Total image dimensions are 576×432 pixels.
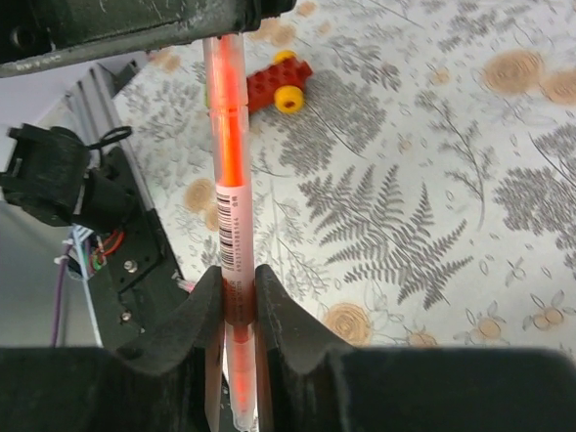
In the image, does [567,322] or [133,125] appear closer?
[567,322]

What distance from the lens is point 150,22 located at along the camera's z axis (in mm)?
92

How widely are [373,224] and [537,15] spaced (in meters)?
0.209

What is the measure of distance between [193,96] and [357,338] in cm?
35.2

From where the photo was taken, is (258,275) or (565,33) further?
(565,33)

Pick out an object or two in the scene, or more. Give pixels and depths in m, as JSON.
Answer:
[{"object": "pink-red pen", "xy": [229, 157], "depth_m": 0.109}]

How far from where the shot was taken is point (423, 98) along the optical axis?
37.4cm

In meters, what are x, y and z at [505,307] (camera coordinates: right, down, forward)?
(0.142, 0.060, 0.294)

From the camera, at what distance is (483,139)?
1.115ft

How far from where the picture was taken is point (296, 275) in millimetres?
369

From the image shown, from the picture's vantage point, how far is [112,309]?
0.448 m

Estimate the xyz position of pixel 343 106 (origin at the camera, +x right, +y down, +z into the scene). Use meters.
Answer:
(0.051, -0.104, 0.409)

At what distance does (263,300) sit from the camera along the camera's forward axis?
10.6 cm

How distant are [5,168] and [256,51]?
0.972 feet

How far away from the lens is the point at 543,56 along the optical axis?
0.342 metres

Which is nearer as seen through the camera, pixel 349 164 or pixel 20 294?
pixel 349 164

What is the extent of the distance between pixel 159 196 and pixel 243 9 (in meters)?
0.425

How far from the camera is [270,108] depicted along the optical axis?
1.472ft
